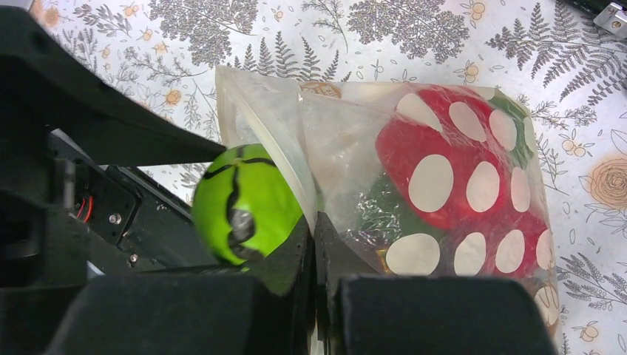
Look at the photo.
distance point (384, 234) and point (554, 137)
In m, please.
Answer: The actual distance between point (384, 234) and point (554, 137) is close to 0.219 meters.
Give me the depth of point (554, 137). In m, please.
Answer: Point (554, 137) has a depth from the camera of 0.279 meters.
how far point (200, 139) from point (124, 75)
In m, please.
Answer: Point (124, 75) lies at a distance from point (200, 139) of about 0.309 meters.
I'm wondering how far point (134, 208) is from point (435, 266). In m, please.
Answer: The segment joining point (435, 266) and point (134, 208) has a length of 0.360 meters.
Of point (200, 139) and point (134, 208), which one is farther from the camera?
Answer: Of point (134, 208) and point (200, 139), the more remote from the camera is point (134, 208).
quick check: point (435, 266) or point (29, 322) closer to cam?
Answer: When point (435, 266) and point (29, 322) are compared by distance to the camera, the closer is point (29, 322).
